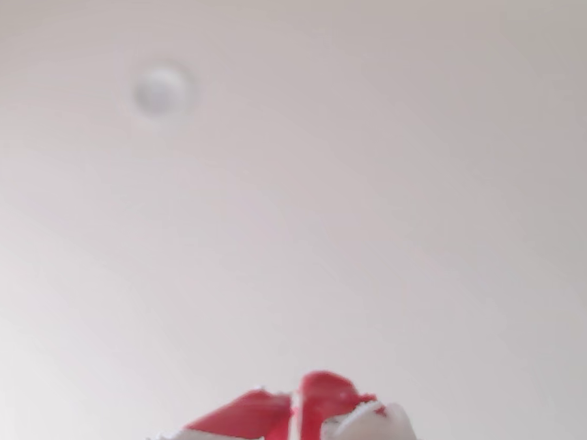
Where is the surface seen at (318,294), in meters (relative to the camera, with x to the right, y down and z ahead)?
(0.022, 0.066, 0.709)

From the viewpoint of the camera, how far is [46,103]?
71.9 cm

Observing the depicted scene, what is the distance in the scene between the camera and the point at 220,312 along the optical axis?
0.701 meters

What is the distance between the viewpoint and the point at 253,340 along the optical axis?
699mm

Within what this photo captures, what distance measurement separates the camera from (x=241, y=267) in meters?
0.708

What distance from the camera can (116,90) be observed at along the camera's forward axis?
0.726m

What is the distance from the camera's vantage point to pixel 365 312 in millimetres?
709

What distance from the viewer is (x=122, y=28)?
2.415ft

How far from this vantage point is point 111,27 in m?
0.735

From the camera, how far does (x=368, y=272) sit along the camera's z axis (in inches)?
28.16
